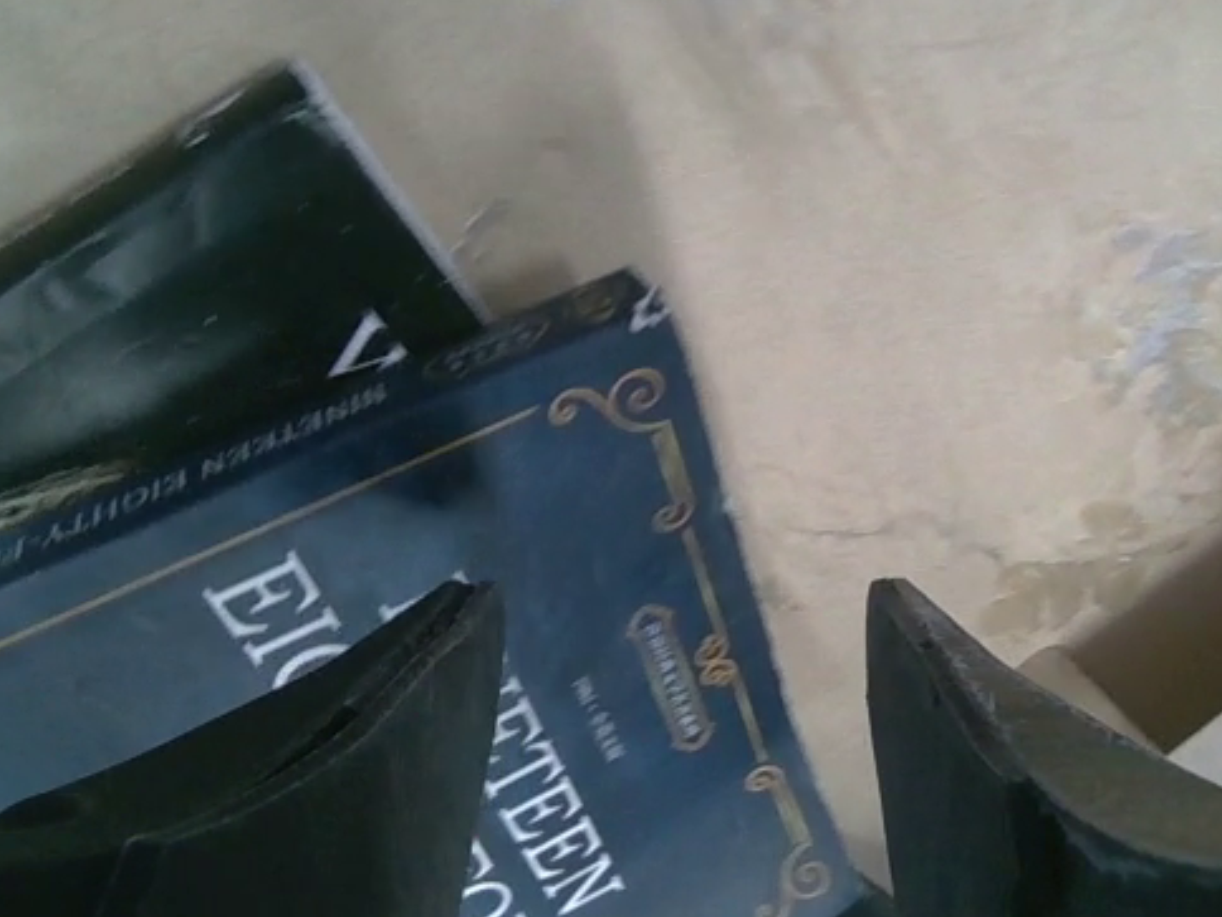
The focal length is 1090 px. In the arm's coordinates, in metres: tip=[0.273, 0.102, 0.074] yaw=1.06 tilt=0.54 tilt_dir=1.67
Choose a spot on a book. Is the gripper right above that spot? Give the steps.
Book: pixel (518, 466)
Going straight down, the gripper lands at: (606, 493)
Gap right in the image ≈ -0.013 m
Gap up in the image ≈ 0.009 m
Image right, in the arm's axes = (cos(yaw), sin(yaw)) = (cos(1.06), sin(1.06)) = (0.489, 0.872)
Image up, in the arm's axes = (-sin(yaw), cos(yaw)) = (-0.872, 0.489)
Move = gap right * image right + gap up * image up = -0.013 * (0.489, 0.872) + 0.009 * (-0.872, 0.489) = (-0.014, -0.007) m
New position = tip + move = (0.273, 0.102) + (-0.014, -0.007) = (0.259, 0.095) m
Distance to move = sqrt((-0.014)^2 + (-0.007)^2) = 0.016 m
Lined up (within 0.02 m)? 0.016 < 0.02, so yes
